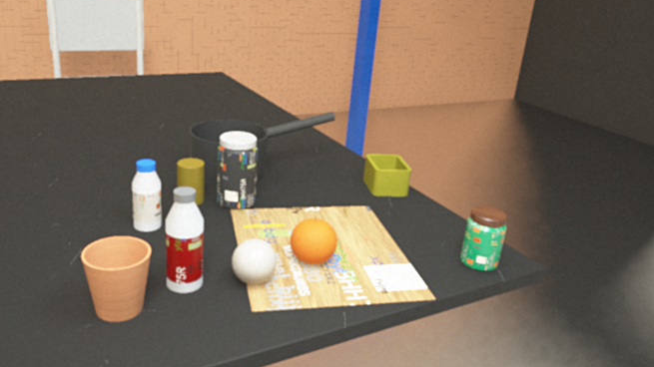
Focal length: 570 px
Behind the point at (171, 287), at a greater camera distance, sits the cylinder located at (192, 177), by 24 cm.
The distance from the bottle located at (146, 196) to the bin located at (386, 178) is 50 cm.
In the comparison between the bottle located at (146, 196) and the bin located at (386, 178), the closer to the camera is the bottle.
The distance from the camera to the point at (270, 125) is 160 cm.
The point at (457, 231) has a depth from the camera of 109 cm.
The camera is separated from the point at (242, 167) by 105 cm.
In this image, the depth of the point at (256, 254) is roughly 83 cm.
As far as I can tell, the point at (471, 219) is 95 cm from the camera.
